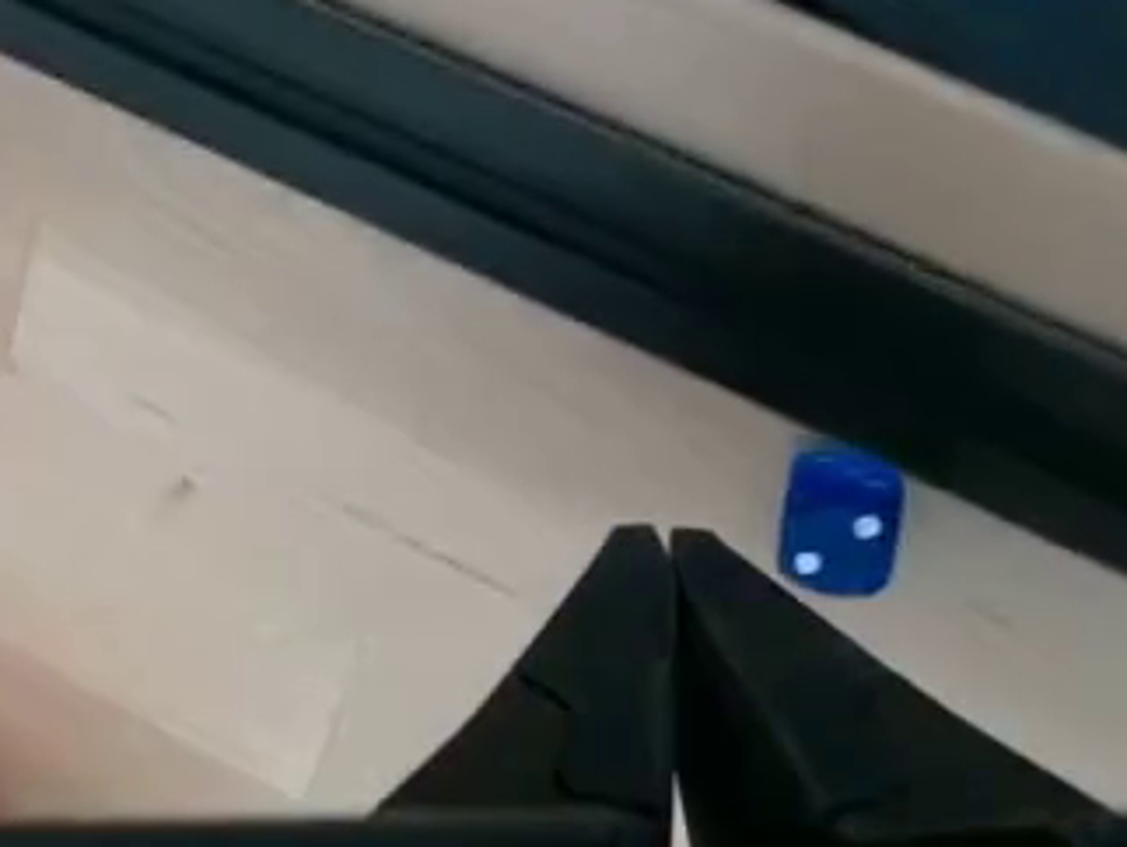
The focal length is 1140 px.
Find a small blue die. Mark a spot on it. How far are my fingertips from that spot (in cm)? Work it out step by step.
Where the fingertips would meet: pixel (680, 580), depth ≈ 10.9 cm
Small blue die: pixel (834, 544), depth ≈ 14.1 cm
Forward = object depth − fingertip depth = 14.1 − 10.9 = 3.2 cm
Right of the fingertips ≈ 2.2 cm
Down from the fingertips ≈ 0.1 cm
Total distance = √(forward² + right² + down²) = √(3.2² + 2.2² + 0.1²) = 3.9 cm
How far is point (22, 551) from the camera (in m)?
0.18
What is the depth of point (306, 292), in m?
0.15
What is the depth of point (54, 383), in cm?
16.9
